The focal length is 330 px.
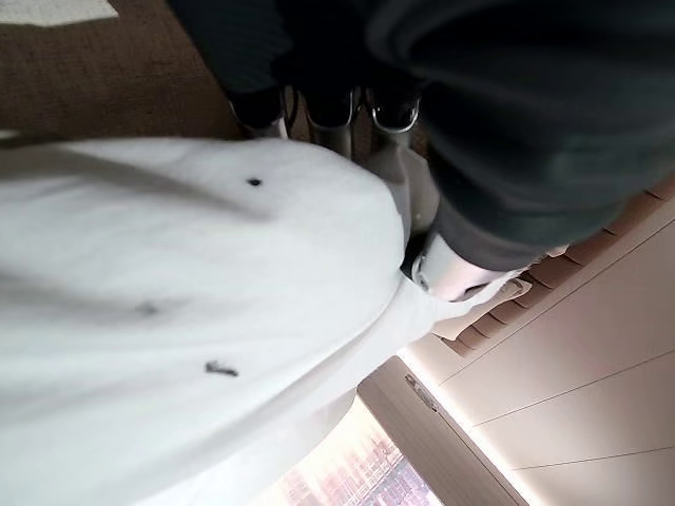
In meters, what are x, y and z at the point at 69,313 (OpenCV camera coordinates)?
(-0.081, 0.012, 0.098)

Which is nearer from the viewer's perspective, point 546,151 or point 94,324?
point 546,151

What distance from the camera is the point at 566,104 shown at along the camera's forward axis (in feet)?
0.197

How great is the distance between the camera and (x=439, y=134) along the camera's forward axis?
0.082 metres

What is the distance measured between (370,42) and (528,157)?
42 mm

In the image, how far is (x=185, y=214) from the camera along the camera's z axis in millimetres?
111

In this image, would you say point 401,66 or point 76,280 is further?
point 76,280

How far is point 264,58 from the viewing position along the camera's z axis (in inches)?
3.92

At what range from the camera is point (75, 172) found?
0.109 m

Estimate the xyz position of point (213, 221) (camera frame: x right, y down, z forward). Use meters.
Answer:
(-0.045, -0.017, 0.112)

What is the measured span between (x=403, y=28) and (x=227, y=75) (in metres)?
0.065

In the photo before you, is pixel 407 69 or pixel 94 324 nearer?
pixel 407 69

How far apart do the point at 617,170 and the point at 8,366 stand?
160 millimetres

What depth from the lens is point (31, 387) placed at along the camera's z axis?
0.092 m

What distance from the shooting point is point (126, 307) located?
0.103m

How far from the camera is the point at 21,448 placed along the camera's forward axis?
0.299 ft

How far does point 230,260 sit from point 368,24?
0.079m

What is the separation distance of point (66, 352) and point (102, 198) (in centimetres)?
4.8

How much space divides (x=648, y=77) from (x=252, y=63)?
0.096m

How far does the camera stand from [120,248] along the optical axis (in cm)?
10.4

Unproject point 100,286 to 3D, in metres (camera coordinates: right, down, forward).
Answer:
(-0.075, 0.004, 0.102)
